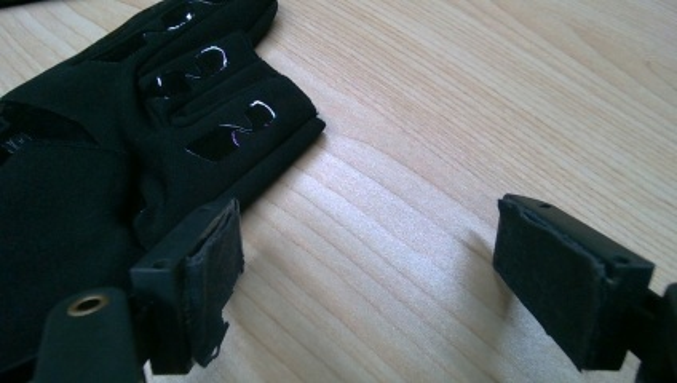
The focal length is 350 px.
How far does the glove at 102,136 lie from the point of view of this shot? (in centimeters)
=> 11.5 centimetres
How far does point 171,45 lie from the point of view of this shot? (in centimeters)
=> 12.9 centimetres
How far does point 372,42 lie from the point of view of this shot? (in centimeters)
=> 14.8 centimetres
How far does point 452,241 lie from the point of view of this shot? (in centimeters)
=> 10.7 centimetres
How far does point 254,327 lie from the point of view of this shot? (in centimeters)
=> 9.5 centimetres
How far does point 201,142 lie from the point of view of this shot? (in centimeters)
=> 11.2 centimetres
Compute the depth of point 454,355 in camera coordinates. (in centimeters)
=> 9.3 centimetres
